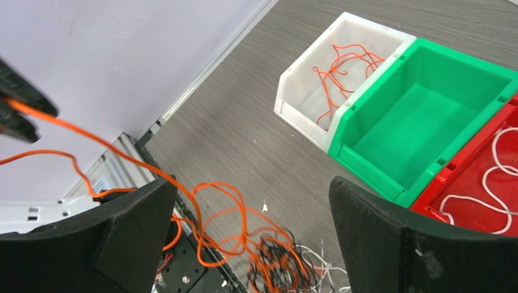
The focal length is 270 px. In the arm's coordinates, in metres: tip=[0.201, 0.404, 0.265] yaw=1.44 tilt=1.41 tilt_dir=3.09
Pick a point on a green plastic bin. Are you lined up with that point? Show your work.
Green plastic bin: at (441, 91)
Spot straight below the gripper: (331, 248)
Error right in the picture ~ 0.180 m
Error up in the picture ~ 0.188 m
Picture right, in the arm's axes = (cos(yaw), sin(yaw)) = (cos(1.44), sin(1.44)) = (0.130, 0.991)
Picture up, in the arm's axes = (-sin(yaw), cos(yaw)) = (-0.991, 0.130)
Move = error right * picture right + error up * picture up = 0.180 * (0.130, 0.991) + 0.188 * (-0.991, 0.130) = (-0.163, 0.203) m
Goal = tip + move = (0.201, 0.404) + (-0.163, 0.203) = (0.038, 0.607) m
Distance to move = sqrt((-0.163)**2 + 0.203**2) = 0.260 m
Lined up (within 0.02 m)? 0.260 >= 0.02, so no
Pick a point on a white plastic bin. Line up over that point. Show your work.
White plastic bin: at (301, 100)
Spot straight below the gripper: (331, 248)
Error right in the picture ~ -0.013 m
Error up in the picture ~ 0.236 m
Picture right, in the arm's axes = (cos(yaw), sin(yaw)) = (cos(1.44), sin(1.44)) = (0.130, 0.991)
Picture up, in the arm's axes = (-sin(yaw), cos(yaw)) = (-0.991, 0.130)
Move = error right * picture right + error up * picture up = -0.013 * (0.130, 0.991) + 0.236 * (-0.991, 0.130) = (-0.236, 0.018) m
Goal = tip + move = (0.201, 0.404) + (-0.236, 0.018) = (-0.035, 0.422) m
Distance to move = sqrt((-0.236)**2 + 0.018**2) = 0.237 m
Lined up to begin with (within 0.02 m)? 0.237 >= 0.02, so no
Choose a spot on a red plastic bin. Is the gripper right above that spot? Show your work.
Red plastic bin: at (477, 217)
Spot straight below the gripper: (331, 248)
Error right in the picture ~ 0.166 m
Error up in the picture ~ 0.020 m
Picture right, in the arm's axes = (cos(yaw), sin(yaw)) = (cos(1.44), sin(1.44)) = (0.130, 0.991)
Picture up, in the arm's axes = (-sin(yaw), cos(yaw)) = (-0.991, 0.130)
Move = error right * picture right + error up * picture up = 0.166 * (0.130, 0.991) + 0.020 * (-0.991, 0.130) = (0.002, 0.167) m
Goal = tip + move = (0.201, 0.404) + (0.002, 0.167) = (0.203, 0.571) m
Distance to move = sqrt(0.002**2 + 0.167**2) = 0.167 m
Lined up (within 0.02 m)? 0.167 >= 0.02, so no
